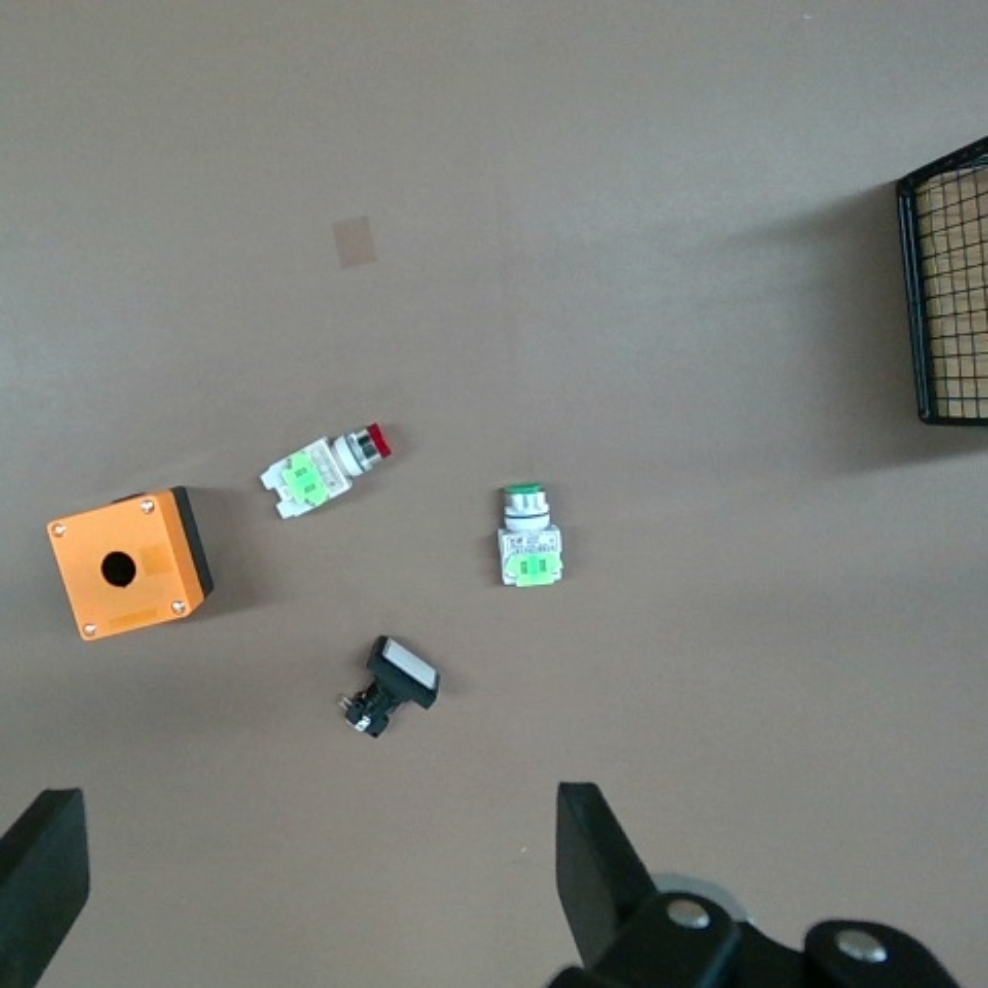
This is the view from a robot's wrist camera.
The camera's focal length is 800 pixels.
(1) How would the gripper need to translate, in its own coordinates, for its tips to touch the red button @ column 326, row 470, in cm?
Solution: left: 2.3 cm, up: 5.3 cm, forward: 35.0 cm
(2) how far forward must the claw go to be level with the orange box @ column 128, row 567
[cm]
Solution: approx. 33.8 cm
